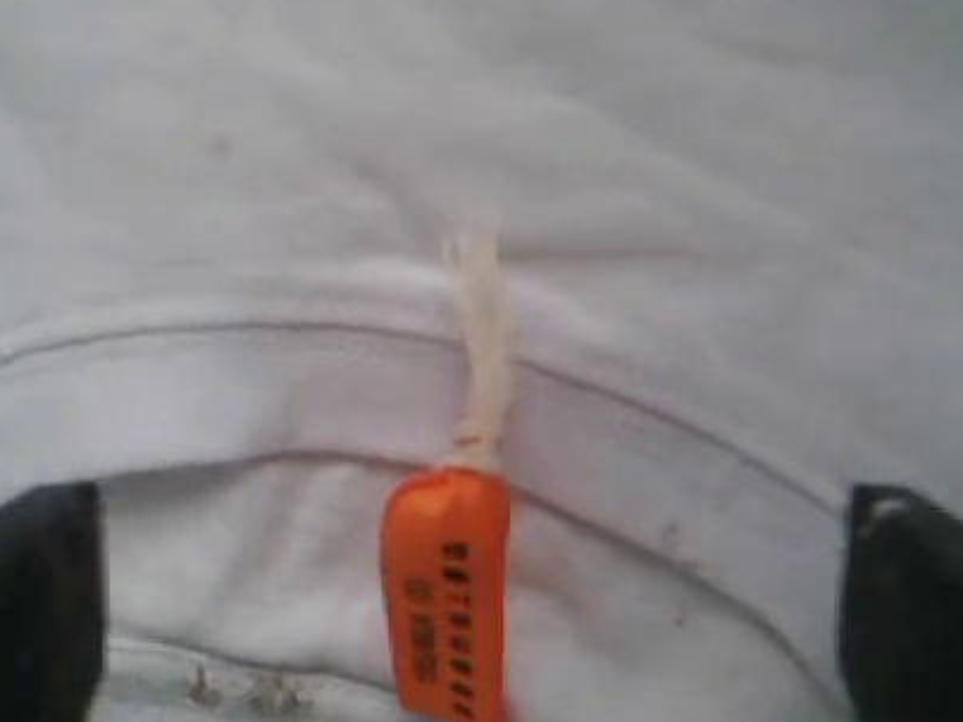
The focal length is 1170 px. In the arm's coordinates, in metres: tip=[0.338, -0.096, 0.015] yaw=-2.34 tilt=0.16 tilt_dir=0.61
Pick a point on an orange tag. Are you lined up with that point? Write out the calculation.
Orange tag: pixel (444, 604)
Going straight down, the gripper lands at: (491, 539)
Error right in the picture ≈ -0.005 m
Error up in the picture ≈ -0.011 m
Picture right, in the arm's axes = (cos(yaw), sin(yaw)) = (cos(-2.34), sin(-2.34)) = (-0.696, -0.718)
Picture up, in the arm's axes = (-sin(yaw), cos(yaw)) = (0.718, -0.696)
Move = error right * picture right + error up * picture up = -0.005 * (-0.696, -0.718) + (-0.011) * (0.718, -0.696) = (-0.004, 0.011) m
Target = tip + move = (0.338, -0.096) + (-0.004, 0.011) = (0.334, -0.085) m
Distance to move = sqrt((-0.004)^2 + 0.011^2) = 0.012 m
Lined up (within 0.02 m)? 0.012 < 0.02, so yes
